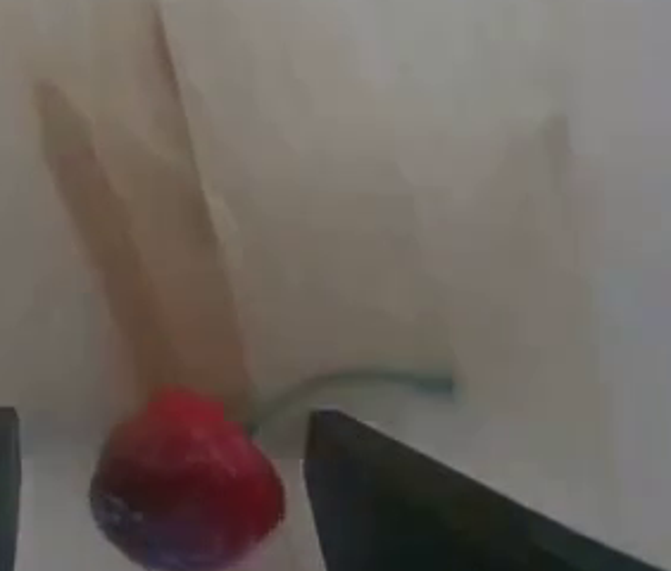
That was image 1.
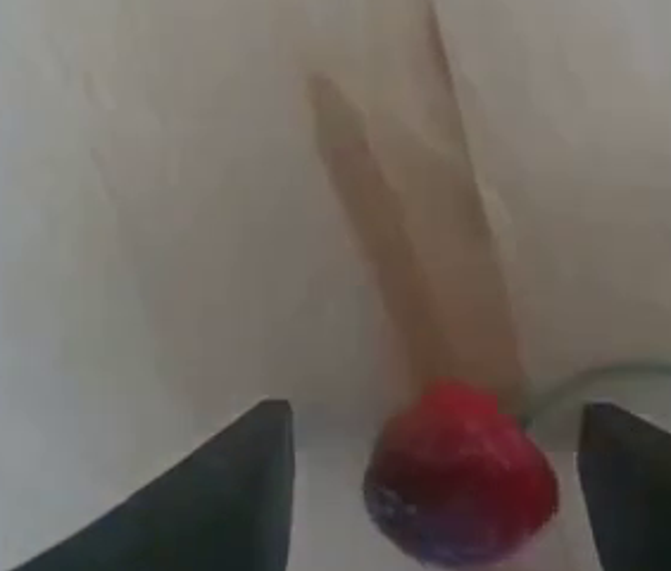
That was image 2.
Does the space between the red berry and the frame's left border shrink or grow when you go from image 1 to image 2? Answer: Grow.
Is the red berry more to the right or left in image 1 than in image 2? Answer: Left.
